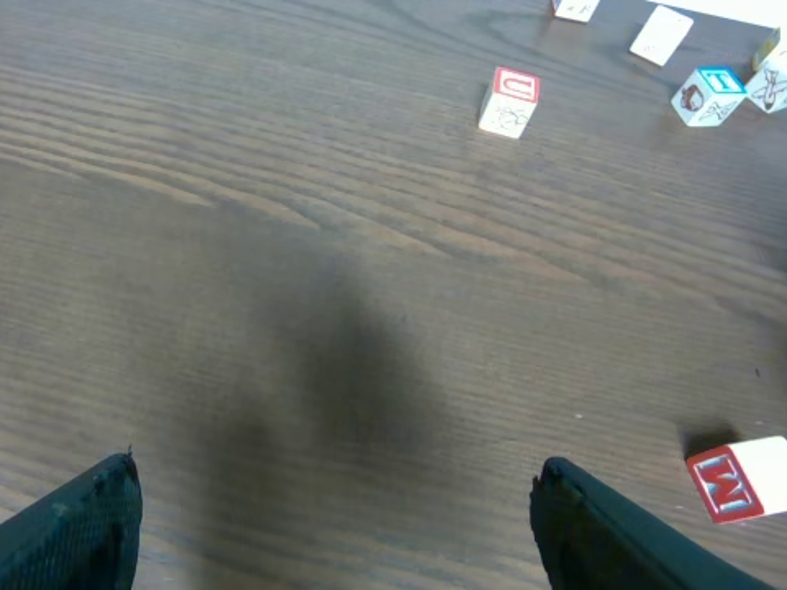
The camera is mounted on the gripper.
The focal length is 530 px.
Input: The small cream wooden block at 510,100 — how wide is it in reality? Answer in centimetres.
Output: 3.2 centimetres
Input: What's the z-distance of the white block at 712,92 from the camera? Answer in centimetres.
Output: 37.8 centimetres
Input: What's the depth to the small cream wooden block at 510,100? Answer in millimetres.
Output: 345 millimetres
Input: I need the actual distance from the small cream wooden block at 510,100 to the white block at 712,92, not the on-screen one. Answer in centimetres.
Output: 16.1 centimetres
